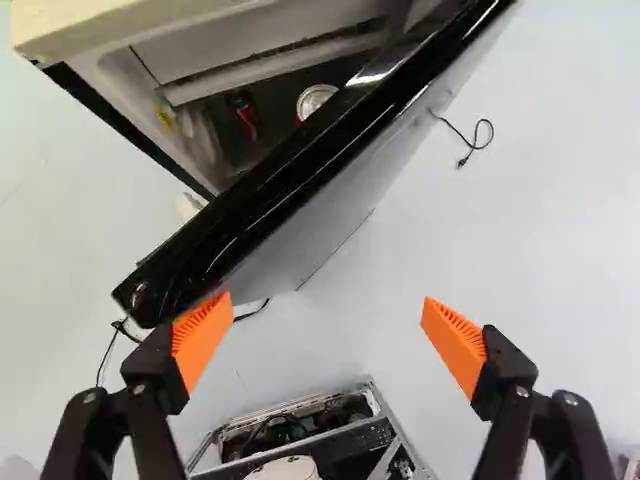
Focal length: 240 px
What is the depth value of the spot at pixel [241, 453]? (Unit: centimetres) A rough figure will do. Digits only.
72

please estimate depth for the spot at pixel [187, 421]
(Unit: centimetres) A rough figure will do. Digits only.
83

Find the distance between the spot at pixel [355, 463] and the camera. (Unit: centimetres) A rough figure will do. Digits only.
53

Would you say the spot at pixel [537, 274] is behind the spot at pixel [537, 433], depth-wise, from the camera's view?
yes

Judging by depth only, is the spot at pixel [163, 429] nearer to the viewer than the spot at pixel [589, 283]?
yes

